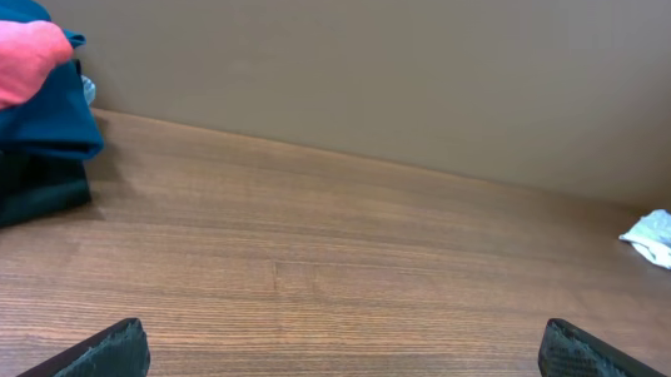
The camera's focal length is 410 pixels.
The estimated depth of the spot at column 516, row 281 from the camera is 47.0 cm.
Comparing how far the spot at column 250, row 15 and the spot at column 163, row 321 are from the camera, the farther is the spot at column 250, row 15.
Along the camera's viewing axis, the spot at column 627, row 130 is 72.4 cm out.
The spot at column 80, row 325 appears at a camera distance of 27.5 cm.
